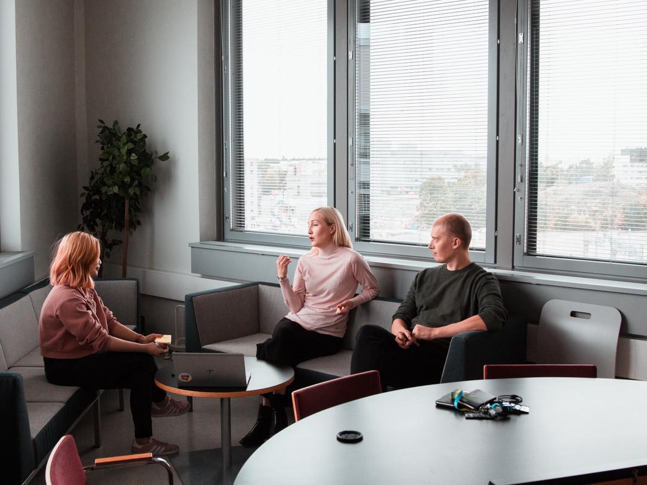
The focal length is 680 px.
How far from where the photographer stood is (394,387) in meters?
3.94

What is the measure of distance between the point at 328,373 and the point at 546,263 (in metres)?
1.46

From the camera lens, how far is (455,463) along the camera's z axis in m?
1.81

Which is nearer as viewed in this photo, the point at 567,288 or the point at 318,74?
the point at 567,288

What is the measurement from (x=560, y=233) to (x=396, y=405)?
87.8 inches

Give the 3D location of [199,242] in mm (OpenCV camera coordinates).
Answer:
(-1017, 3, 5617)

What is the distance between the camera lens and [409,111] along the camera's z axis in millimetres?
4633

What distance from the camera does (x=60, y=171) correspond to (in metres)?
5.75

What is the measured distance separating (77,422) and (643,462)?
3.42 metres

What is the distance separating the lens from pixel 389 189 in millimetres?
4797

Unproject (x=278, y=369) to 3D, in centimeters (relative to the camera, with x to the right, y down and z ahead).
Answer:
(-24, 68, 367)

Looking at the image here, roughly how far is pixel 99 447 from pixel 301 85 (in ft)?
9.59

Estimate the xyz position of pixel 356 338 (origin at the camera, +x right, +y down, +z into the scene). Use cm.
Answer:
(20, 60, 425)

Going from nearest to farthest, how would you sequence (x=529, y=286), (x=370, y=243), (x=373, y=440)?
(x=373, y=440)
(x=529, y=286)
(x=370, y=243)

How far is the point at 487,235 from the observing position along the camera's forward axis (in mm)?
4297

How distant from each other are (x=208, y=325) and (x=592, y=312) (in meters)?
2.41

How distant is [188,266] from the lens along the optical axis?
18.9 ft

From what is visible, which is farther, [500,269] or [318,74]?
[318,74]

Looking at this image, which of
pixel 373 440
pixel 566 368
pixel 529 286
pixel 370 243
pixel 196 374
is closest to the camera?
pixel 373 440

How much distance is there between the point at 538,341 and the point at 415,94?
1814 millimetres

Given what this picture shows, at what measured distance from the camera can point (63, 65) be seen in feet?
19.1

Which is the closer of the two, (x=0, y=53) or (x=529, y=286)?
(x=529, y=286)

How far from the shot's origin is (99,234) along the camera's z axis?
19.6 ft
